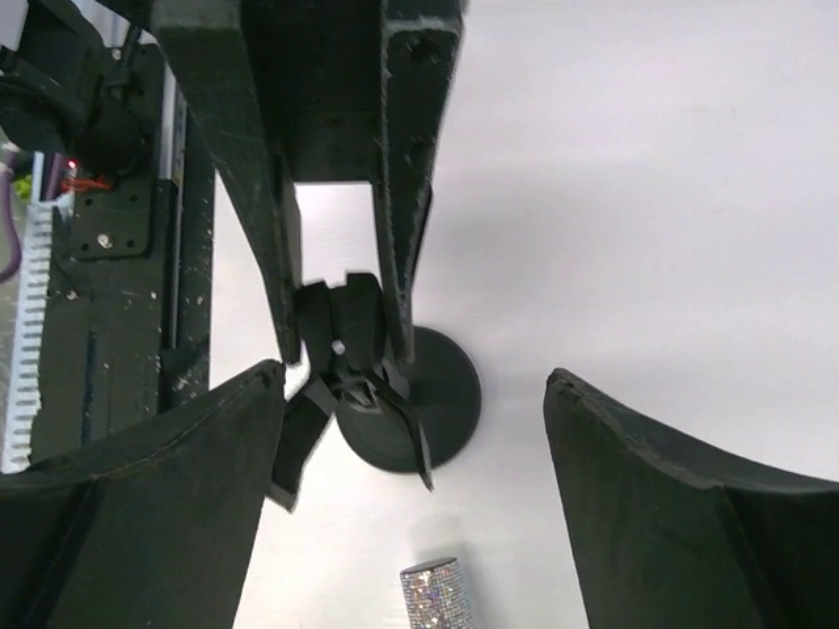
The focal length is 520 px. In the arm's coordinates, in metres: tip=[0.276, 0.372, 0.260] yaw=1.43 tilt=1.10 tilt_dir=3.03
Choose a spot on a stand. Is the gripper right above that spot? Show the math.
Stand: at (439, 393)
Going straight down, the gripper lands at: (435, 408)
Gap right in the picture: about 0.003 m
Gap up in the picture: about 0.010 m
Picture right, in the arm's axes = (cos(yaw), sin(yaw)) = (cos(1.43), sin(1.43)) = (0.140, 0.990)
Picture up, in the arm's axes = (-sin(yaw), cos(yaw)) = (-0.990, 0.140)
Move = gap right * picture right + gap up * picture up = 0.003 * (0.140, 0.990) + 0.010 * (-0.990, 0.140) = (-0.009, 0.004) m
Target = tip + move = (0.276, 0.372) + (-0.009, 0.004) = (0.267, 0.376) m
Distance to move = sqrt((-0.009)^2 + 0.004^2) = 0.010 m
Lined up (within 0.02 m)? 0.010 < 0.02, so yes
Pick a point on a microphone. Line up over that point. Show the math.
Microphone: at (437, 592)
Going straight down, the gripper lands at: (435, 408)
Gap right in the picture: about 0.003 m
Gap up in the picture: about -0.111 m
Picture right, in the arm's axes = (cos(yaw), sin(yaw)) = (cos(1.43), sin(1.43)) = (0.140, 0.990)
Picture up, in the arm's axes = (-sin(yaw), cos(yaw)) = (-0.990, 0.140)
Move = gap right * picture right + gap up * picture up = 0.003 * (0.140, 0.990) + (-0.111) * (-0.990, 0.140) = (0.110, -0.013) m
Target = tip + move = (0.276, 0.372) + (0.110, -0.013) = (0.386, 0.359) m
Distance to move = sqrt(0.110^2 + (-0.013)^2) = 0.111 m
Lined up to begin with (within 0.02 m)? 0.111 >= 0.02, so no
